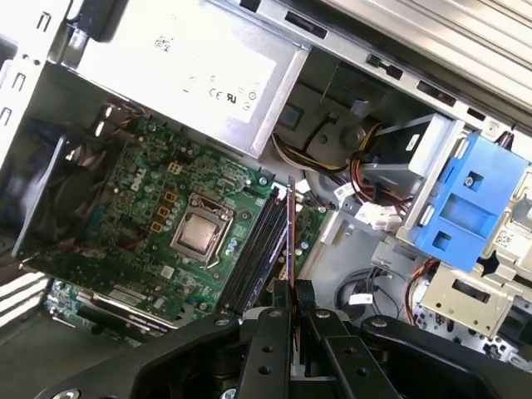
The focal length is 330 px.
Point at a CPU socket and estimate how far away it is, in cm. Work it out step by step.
Pixel: (205, 222)
Edges: (191, 257), (214, 202)
Size in pixels = sqrt((214 - 191)**2 + (257 - 202)**2) = 60 px
Physical size ~ 6.6 cm
Distance = focal length * physical size / size in pixels = 330 * 6.6 / 60 = 36.3 cm
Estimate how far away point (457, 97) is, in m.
0.20
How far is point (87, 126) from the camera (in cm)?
27.9
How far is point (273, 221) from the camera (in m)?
0.36
